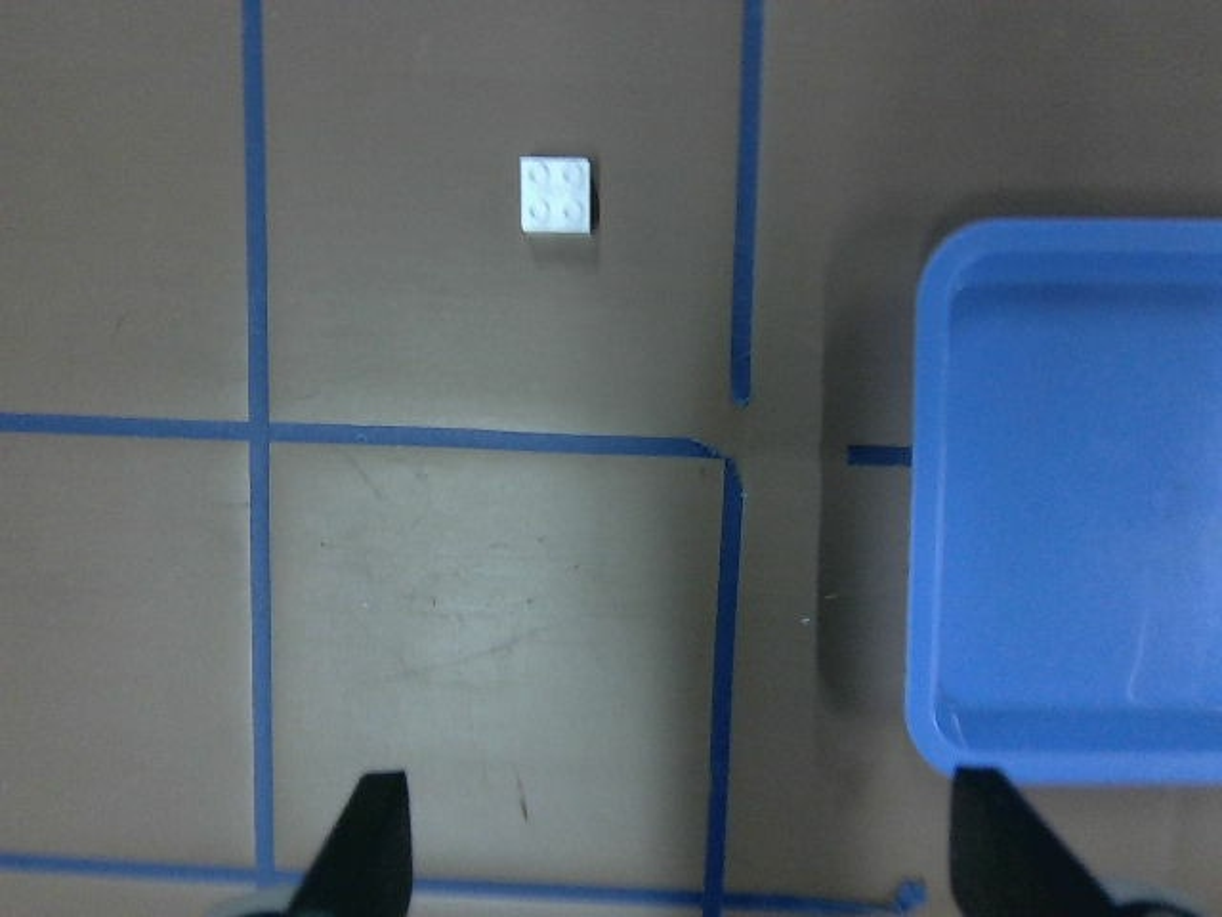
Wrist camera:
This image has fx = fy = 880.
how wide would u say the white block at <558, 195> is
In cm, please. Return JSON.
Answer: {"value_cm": 3.2}
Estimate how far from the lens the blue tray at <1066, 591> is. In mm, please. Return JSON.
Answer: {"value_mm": 444}
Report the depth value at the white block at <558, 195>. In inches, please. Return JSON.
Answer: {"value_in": 16.4}
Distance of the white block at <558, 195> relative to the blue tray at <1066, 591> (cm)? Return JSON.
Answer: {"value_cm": 31.9}
